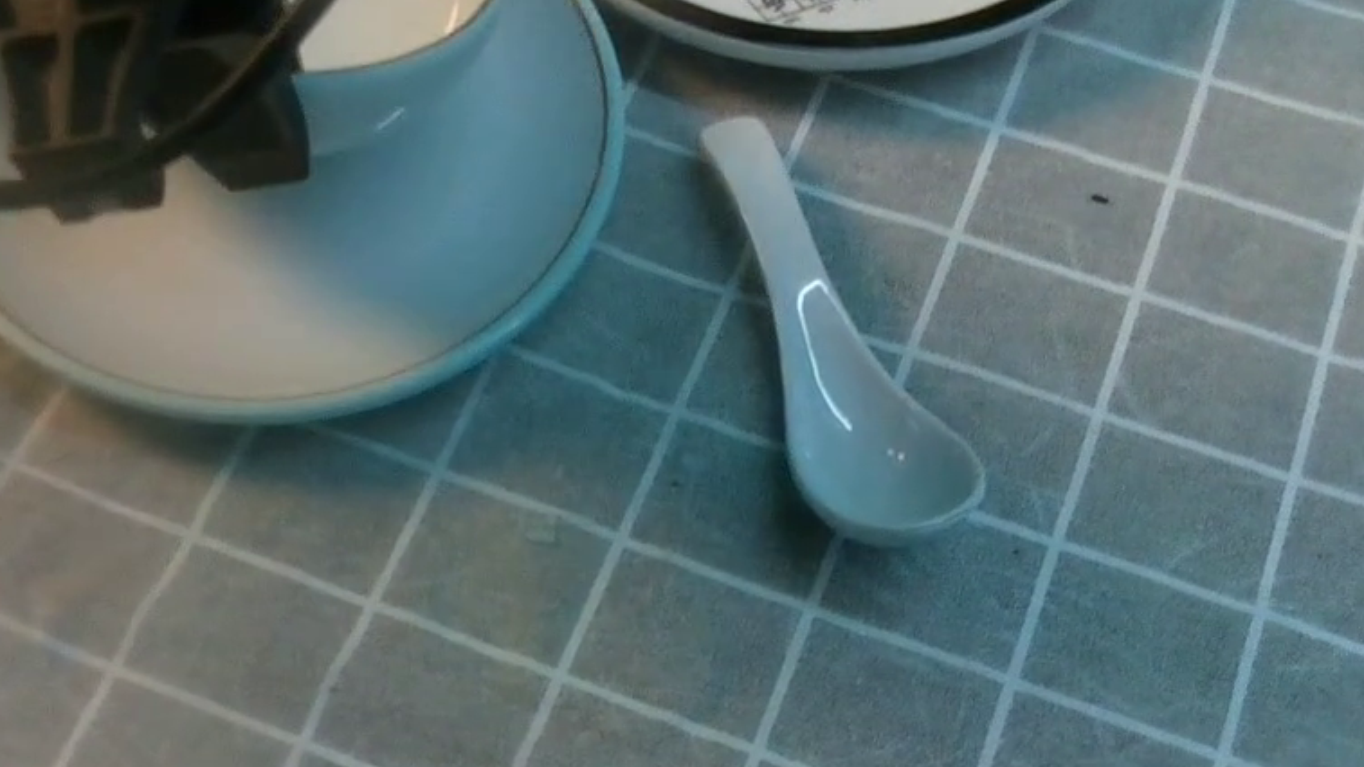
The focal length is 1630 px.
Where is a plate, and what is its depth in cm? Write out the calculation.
Position in the image: (278, 303)
Edge pixels: (44, 363), (622, 98)
Apparent span = √((622 − 44)² + (363 − 98)²) = 636 px
Real span ≈ 16.3 cm
Depth = focal length × real span / apparent span = 1630 × 16.3 / 636 = 41.8 cm
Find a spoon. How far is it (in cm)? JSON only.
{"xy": [887, 469], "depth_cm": 38.6}
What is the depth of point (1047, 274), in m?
0.428
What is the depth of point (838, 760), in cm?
37.2
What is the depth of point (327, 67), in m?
0.372
